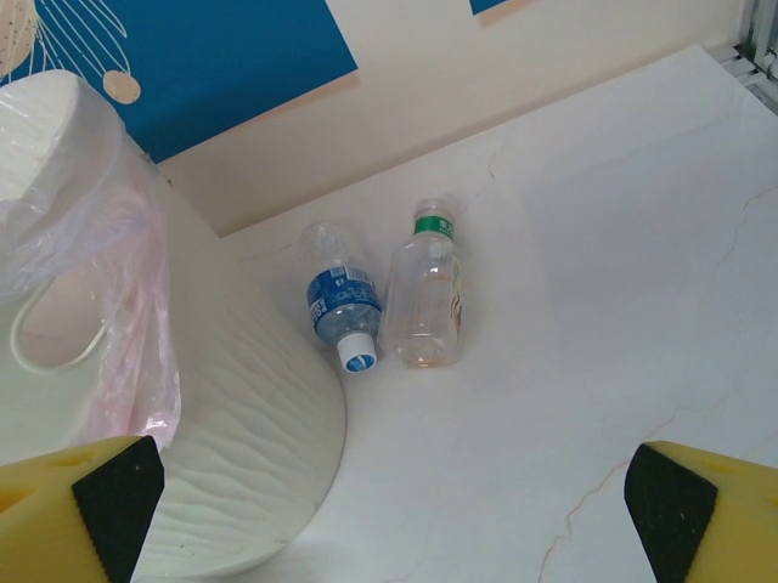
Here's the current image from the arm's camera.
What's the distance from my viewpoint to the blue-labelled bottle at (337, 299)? Approximately 412 millimetres
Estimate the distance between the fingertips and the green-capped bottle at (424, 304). Approximately 302 millimetres
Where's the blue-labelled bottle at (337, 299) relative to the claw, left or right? Left
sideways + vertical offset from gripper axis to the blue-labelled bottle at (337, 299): Left 47 millimetres, down 119 millimetres
